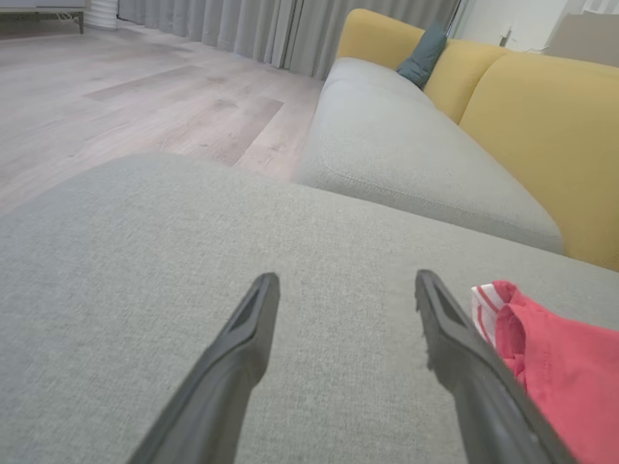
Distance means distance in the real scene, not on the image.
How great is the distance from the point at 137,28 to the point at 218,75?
54.74 inches

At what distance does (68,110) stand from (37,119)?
0.149m

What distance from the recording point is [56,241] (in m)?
0.270

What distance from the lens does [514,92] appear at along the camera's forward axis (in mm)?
1119

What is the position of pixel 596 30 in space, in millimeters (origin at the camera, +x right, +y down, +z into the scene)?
(1106, -788, 1231)

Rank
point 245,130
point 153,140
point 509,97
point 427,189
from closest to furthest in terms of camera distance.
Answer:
1. point 427,189
2. point 509,97
3. point 153,140
4. point 245,130

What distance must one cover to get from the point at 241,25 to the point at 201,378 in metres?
3.918

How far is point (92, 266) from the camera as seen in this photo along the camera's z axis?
252mm

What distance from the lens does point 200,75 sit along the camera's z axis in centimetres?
237.8

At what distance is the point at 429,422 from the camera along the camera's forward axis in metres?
0.193

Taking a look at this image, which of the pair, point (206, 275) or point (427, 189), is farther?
point (427, 189)

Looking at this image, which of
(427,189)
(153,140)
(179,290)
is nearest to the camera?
(179,290)

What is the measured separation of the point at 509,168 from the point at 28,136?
59.33 inches

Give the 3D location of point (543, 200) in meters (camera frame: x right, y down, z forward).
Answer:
(0.585, -0.080, 0.809)

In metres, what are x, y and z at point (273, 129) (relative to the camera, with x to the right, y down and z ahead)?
(-0.181, -0.521, 1.818)

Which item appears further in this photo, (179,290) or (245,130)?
(245,130)

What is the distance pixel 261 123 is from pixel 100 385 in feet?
5.941

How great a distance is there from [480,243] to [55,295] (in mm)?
424

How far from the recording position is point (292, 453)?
169 millimetres

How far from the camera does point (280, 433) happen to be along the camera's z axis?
0.176 meters

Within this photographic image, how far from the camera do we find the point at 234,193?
1.268ft

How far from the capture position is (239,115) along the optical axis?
187.3 centimetres

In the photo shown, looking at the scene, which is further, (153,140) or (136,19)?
(136,19)
